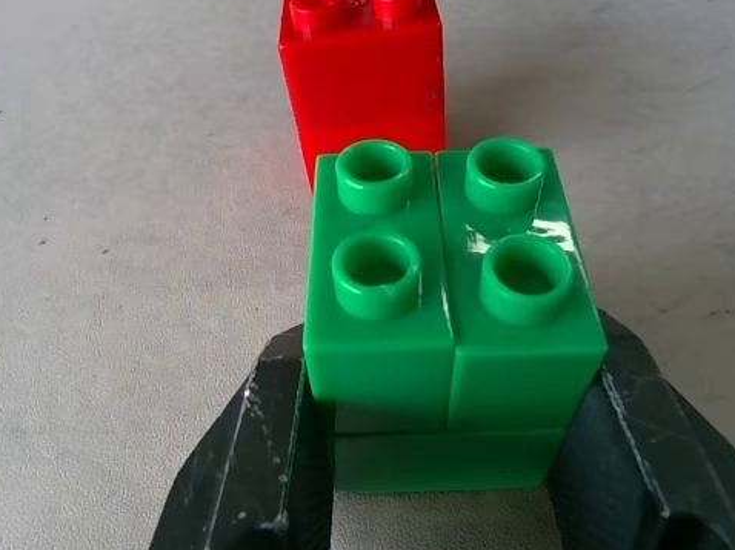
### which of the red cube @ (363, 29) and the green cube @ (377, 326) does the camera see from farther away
the red cube

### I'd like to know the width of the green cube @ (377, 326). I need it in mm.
roughly 16 millimetres

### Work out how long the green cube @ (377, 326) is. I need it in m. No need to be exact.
roughly 0.04 metres

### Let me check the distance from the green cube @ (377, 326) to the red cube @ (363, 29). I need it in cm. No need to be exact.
roughly 7 centimetres

